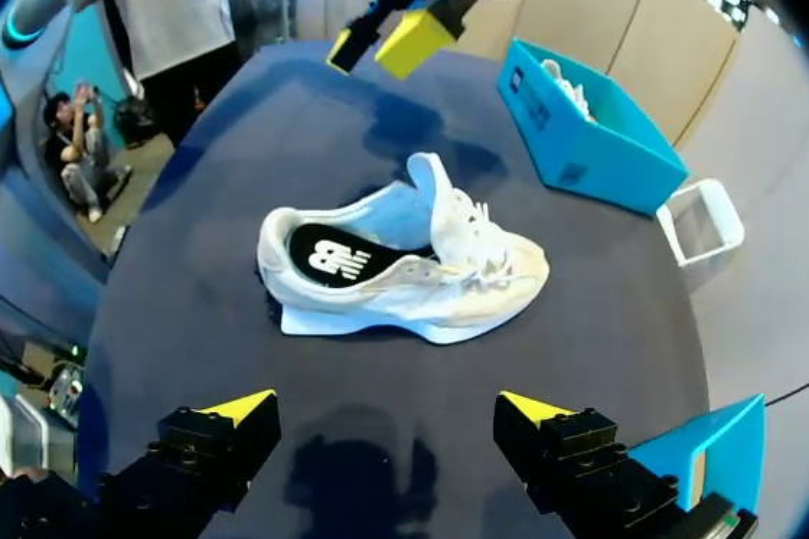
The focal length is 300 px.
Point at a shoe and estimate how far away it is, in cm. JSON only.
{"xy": [417, 260], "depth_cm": 20.6}
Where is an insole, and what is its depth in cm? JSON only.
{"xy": [333, 257], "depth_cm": 25.2}
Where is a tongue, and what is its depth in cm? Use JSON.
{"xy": [427, 170], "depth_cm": 20.2}
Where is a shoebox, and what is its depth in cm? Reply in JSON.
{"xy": [616, 159], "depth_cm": 34.7}
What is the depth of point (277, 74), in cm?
54.7
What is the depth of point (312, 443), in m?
0.248
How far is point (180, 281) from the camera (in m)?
0.306
